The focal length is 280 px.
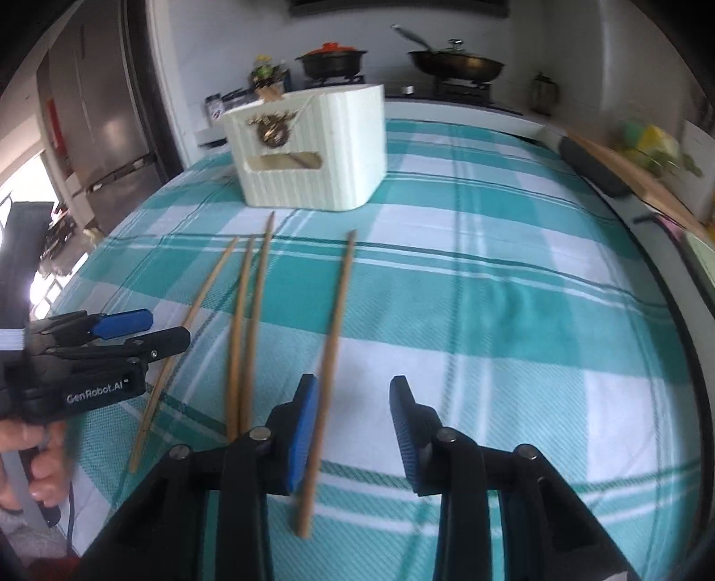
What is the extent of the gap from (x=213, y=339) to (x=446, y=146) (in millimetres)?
487

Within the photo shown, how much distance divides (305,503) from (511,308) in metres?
0.18

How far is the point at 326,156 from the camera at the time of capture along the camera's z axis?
0.23 meters

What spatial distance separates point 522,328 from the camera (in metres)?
0.16

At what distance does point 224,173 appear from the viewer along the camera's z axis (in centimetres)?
43.2

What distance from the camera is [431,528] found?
94mm

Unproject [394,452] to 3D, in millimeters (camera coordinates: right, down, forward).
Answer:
(21, 72, 124)

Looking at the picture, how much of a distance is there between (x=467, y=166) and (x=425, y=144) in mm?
126

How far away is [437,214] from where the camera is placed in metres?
0.26

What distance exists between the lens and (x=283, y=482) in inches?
2.56

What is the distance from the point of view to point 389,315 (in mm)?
181

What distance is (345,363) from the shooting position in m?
0.16

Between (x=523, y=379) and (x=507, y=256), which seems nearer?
(x=523, y=379)

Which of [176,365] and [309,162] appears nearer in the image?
[176,365]

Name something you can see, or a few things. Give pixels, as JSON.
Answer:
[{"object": "red lid", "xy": [331, 48]}, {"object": "wok", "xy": [455, 64]}]

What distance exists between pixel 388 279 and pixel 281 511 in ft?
0.55

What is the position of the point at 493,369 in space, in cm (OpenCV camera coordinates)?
(8.5, 3.6, 14.6)

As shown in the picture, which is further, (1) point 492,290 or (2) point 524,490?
(1) point 492,290
